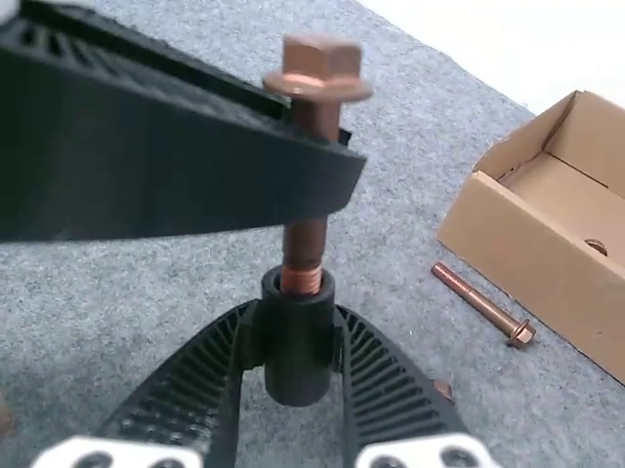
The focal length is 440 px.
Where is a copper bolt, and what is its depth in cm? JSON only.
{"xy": [520, 331], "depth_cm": 27.2}
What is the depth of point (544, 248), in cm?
26.6
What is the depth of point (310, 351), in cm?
11.1
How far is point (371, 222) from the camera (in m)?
0.329
